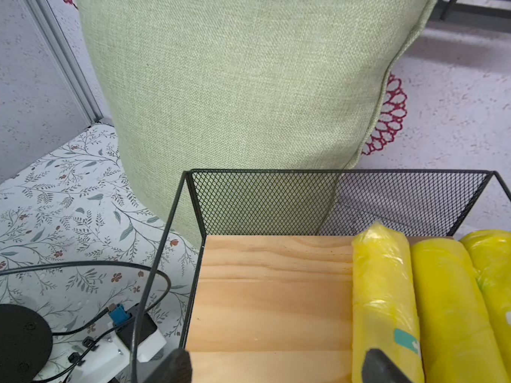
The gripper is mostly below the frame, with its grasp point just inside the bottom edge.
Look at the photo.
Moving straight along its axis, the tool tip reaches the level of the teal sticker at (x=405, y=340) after 0.062 meters.
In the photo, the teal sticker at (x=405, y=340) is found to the right of the gripper.
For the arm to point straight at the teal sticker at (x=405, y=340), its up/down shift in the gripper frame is 0.061 meters down.
